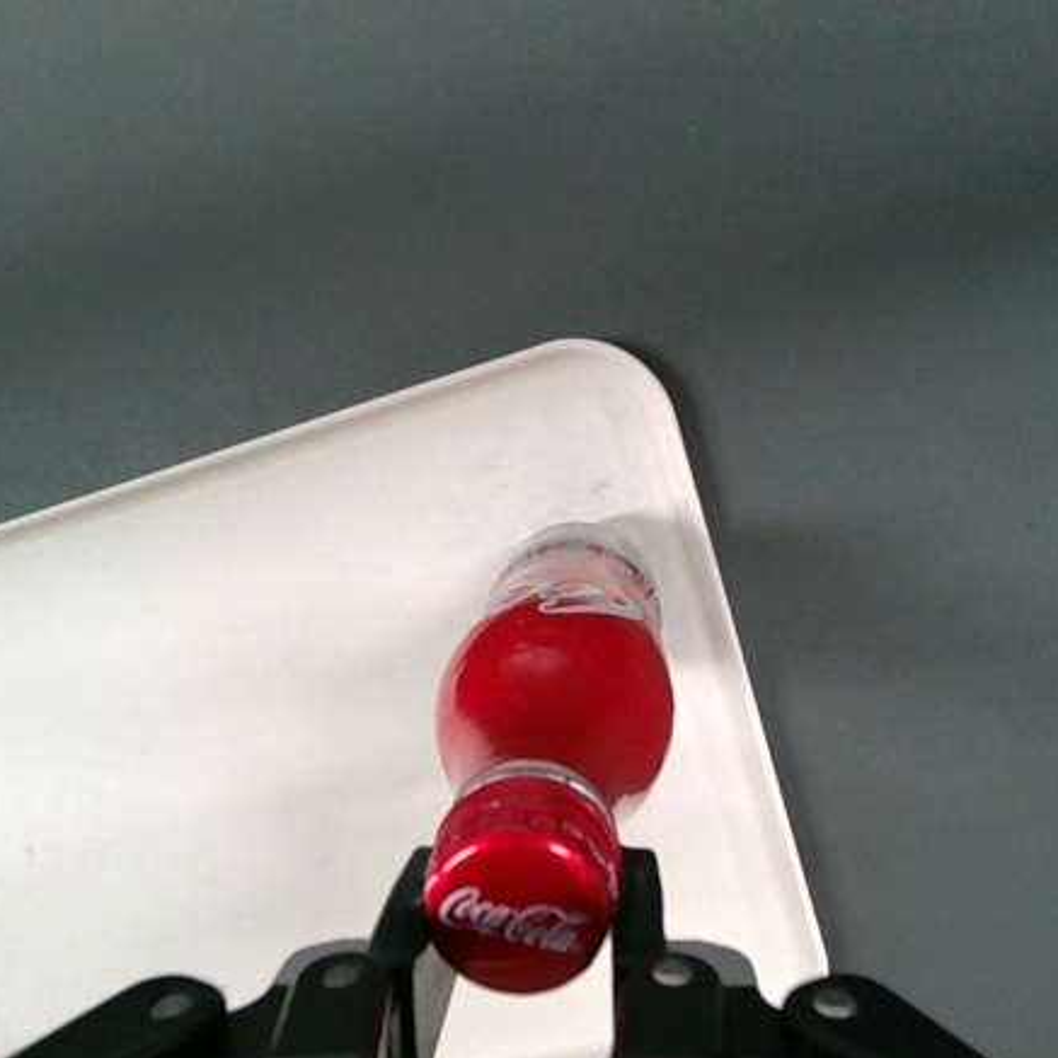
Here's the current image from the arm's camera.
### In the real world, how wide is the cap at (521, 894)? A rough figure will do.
around 26 millimetres

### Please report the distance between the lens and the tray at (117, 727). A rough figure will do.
around 363 millimetres

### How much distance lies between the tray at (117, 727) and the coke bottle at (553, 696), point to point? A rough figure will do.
around 258 millimetres

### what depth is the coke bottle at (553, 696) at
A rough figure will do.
around 178 millimetres

